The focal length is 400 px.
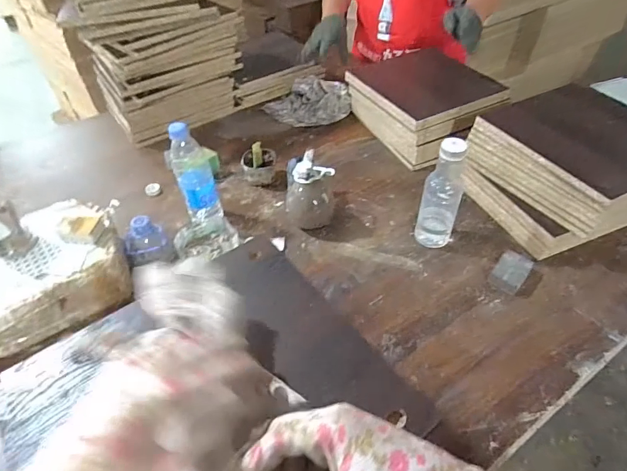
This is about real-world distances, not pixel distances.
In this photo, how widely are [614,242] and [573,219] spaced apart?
13.8 centimetres

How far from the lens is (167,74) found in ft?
3.052

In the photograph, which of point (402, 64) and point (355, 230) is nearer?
point (355, 230)

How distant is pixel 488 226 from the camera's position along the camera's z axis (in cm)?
77.8

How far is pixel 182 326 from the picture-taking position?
1.185 feet

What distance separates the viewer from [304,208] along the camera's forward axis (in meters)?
0.762

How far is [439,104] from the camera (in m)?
1.001

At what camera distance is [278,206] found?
0.847 metres

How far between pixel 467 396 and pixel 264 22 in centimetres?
258.8

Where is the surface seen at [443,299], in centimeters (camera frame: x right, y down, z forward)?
(22.1, 10.8, 68.5)

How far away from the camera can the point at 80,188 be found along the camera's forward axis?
90.6cm

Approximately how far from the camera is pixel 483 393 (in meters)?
0.565

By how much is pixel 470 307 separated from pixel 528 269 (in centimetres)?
13.2

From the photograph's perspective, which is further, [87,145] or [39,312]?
[87,145]

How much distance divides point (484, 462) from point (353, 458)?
14.15 inches

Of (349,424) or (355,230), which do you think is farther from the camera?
(355,230)

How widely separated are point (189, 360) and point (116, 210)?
2.159 feet

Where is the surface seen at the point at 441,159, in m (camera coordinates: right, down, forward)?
(0.208, -0.123, 0.651)

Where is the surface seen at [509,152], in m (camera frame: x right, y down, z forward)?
(0.360, -0.151, 0.739)

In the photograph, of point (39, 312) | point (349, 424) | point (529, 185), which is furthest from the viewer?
point (529, 185)

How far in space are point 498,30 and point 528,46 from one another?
0.165m

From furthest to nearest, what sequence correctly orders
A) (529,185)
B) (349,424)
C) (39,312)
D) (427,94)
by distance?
(427,94) > (529,185) > (39,312) > (349,424)

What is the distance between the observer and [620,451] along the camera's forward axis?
1.186m
